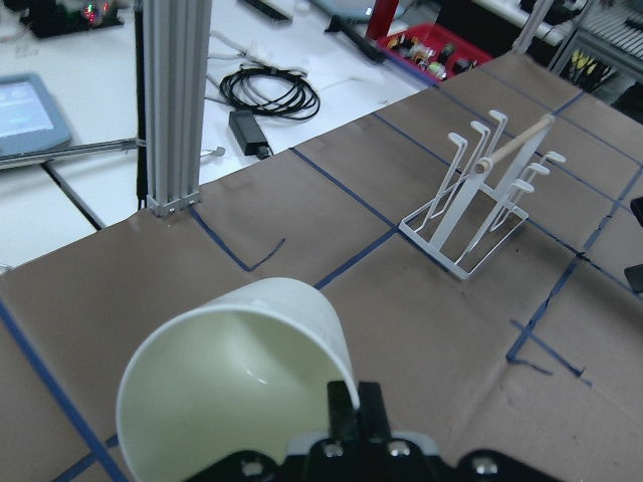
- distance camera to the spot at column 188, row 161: 595 millimetres.
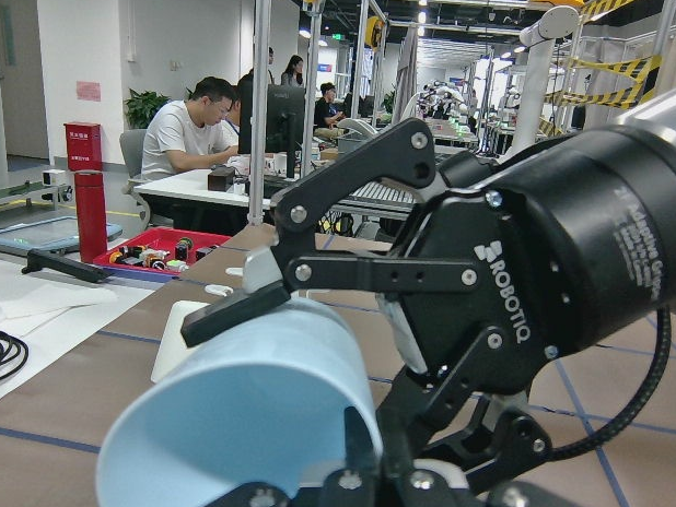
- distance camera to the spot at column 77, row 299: 1049 millimetres.
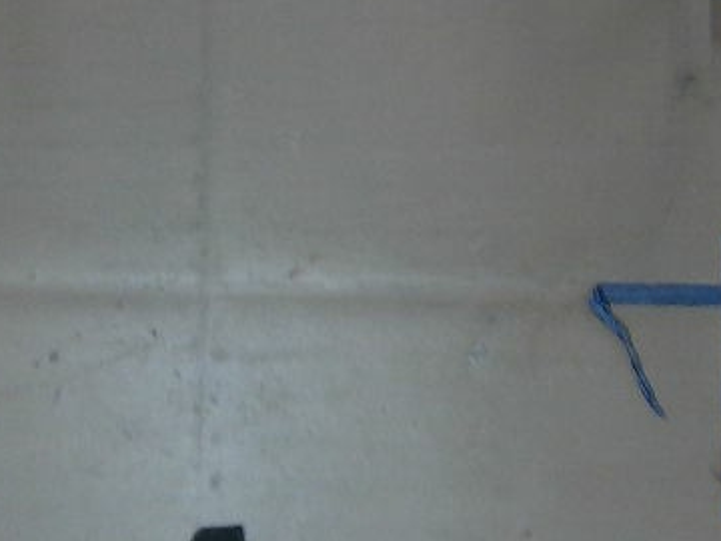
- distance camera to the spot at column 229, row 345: 467 millimetres.
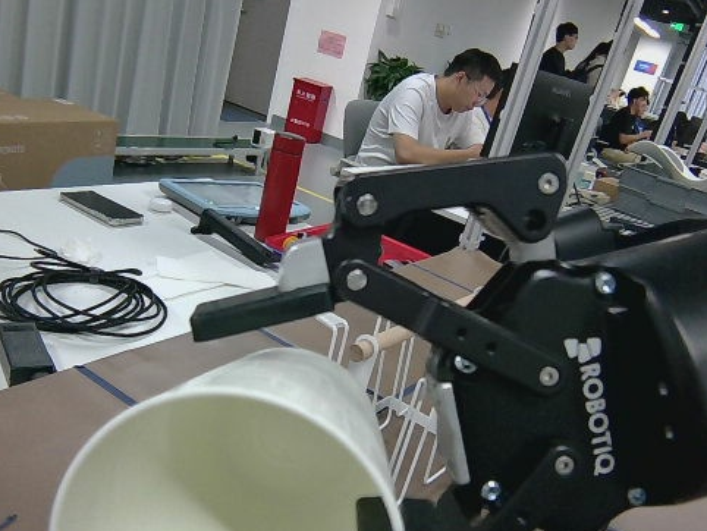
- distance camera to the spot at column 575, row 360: 185 millimetres.
